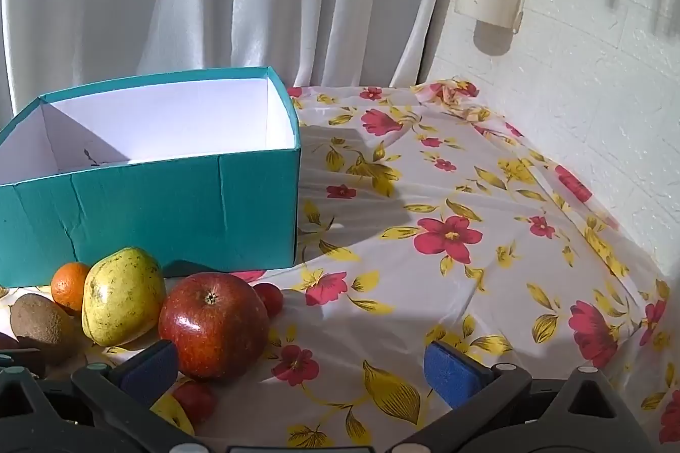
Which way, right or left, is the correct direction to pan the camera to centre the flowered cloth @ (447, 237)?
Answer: right
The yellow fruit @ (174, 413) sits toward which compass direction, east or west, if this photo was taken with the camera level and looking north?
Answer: west
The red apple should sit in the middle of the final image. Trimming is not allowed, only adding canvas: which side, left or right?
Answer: left
